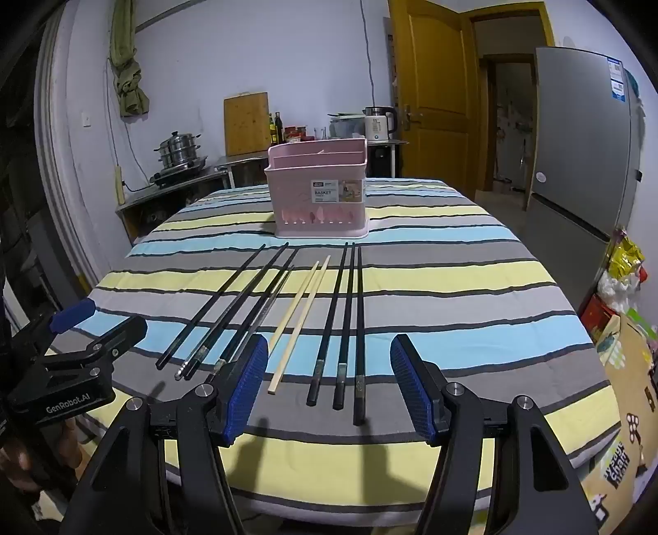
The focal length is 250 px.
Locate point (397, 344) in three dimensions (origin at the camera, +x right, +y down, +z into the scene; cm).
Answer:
(3.1, 3.0, 10.6)

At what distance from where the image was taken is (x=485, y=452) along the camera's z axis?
115 millimetres

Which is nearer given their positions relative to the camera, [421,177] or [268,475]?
[268,475]

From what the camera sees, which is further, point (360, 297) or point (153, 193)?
point (153, 193)

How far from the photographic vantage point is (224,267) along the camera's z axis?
0.333 metres

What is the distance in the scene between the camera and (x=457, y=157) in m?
1.679

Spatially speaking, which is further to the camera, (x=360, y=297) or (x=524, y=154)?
(x=524, y=154)

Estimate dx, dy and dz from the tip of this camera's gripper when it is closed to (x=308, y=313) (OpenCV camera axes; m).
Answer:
(-0.020, 0.000, 0.119)

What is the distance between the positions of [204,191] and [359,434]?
1.490 metres

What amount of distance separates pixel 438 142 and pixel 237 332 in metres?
1.931

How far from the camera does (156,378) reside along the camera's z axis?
18.6 cm

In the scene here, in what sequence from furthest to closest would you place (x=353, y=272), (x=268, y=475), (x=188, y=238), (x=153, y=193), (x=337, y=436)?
(x=153, y=193), (x=188, y=238), (x=353, y=272), (x=337, y=436), (x=268, y=475)

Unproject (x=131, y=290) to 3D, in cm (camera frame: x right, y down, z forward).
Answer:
(-30.8, 2.2, 31.0)

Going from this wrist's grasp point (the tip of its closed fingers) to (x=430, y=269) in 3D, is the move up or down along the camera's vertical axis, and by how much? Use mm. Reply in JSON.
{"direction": "up", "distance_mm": 45}

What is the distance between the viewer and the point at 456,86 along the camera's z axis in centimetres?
132.9

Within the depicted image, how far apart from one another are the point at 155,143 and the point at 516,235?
3062 millimetres

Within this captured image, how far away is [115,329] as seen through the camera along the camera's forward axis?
12.1 centimetres

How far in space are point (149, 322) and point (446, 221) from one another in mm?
462

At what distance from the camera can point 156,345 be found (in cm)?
22.0

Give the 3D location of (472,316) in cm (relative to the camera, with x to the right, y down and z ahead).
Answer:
(14.4, 3.9, 21.8)

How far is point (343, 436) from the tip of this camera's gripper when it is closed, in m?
0.073

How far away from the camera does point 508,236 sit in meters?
0.323

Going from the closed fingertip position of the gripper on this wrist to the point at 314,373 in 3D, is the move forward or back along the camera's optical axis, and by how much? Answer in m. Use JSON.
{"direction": "forward", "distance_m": 0.063}

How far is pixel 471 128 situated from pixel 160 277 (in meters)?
2.246

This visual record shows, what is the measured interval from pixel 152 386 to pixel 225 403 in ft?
0.599

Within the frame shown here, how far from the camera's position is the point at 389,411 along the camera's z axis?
15.6 cm

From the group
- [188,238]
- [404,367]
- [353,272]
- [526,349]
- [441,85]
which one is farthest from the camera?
[441,85]
